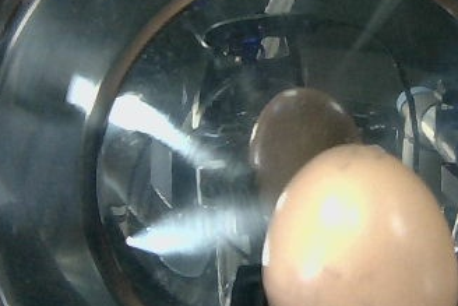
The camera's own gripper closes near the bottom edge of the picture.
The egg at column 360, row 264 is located four centimetres from the end effector's fingertips.
